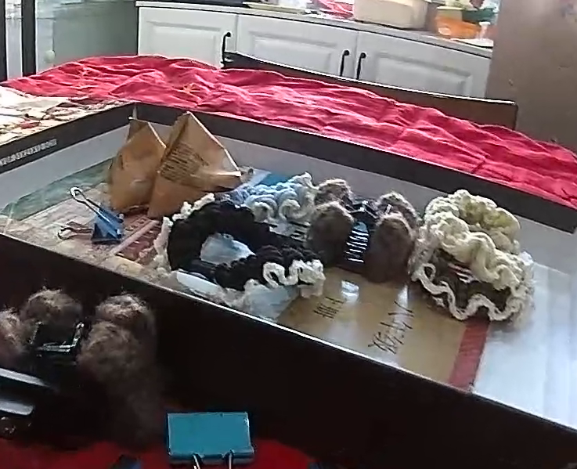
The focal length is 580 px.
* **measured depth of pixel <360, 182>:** 14.3 inches
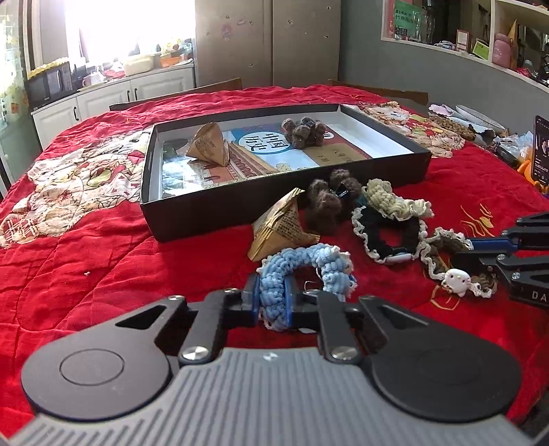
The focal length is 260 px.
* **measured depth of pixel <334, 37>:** 51.8 inches
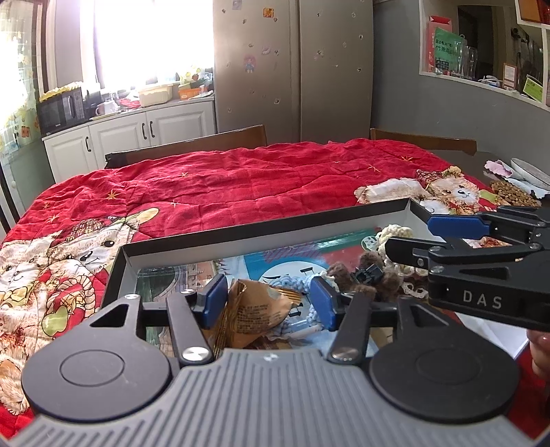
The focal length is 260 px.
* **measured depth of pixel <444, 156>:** 23.6 inches
